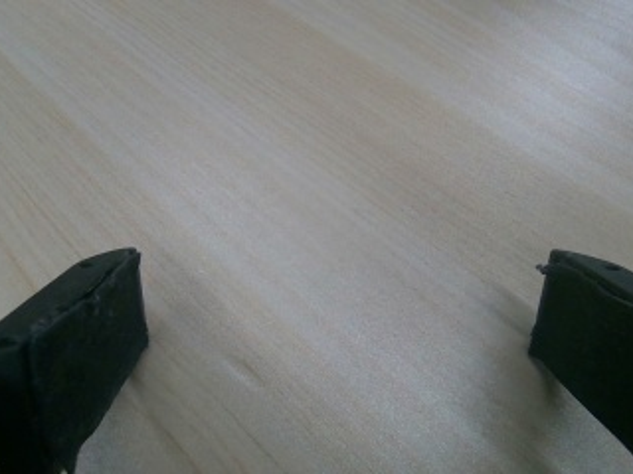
From the camera's point of view, is the spot at x=422, y=32 or the spot at x=485, y=336 farther away? spot at x=422, y=32
Compute the norm of the vector from the spot at x=321, y=178 to the spot at x=341, y=78. Report lengths in centimetres. Round it. Digits only. 4
Looking at this photo, what's the depth of the spot at x=341, y=78, in centimetres? Round it. Digits only. 14
What is the distance between the camera and the spot at x=161, y=368, in centimetres? Round it. Digits only. 10
